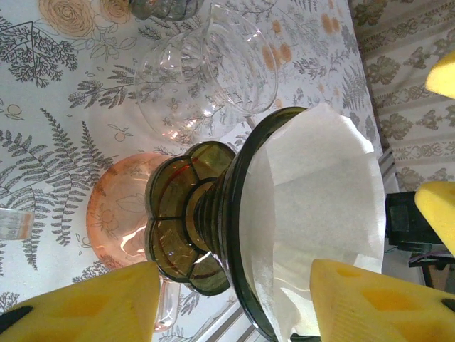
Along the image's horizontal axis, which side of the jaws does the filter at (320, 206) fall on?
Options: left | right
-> right
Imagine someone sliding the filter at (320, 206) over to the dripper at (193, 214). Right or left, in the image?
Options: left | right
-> left
